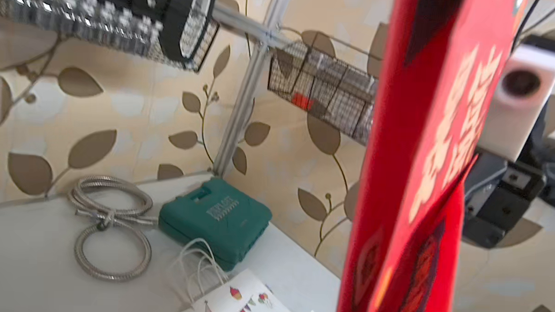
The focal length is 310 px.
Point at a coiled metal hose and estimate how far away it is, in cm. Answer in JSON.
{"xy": [110, 217], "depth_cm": 59.1}
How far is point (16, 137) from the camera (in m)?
0.534
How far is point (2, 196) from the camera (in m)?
0.562
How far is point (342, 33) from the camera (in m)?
0.766
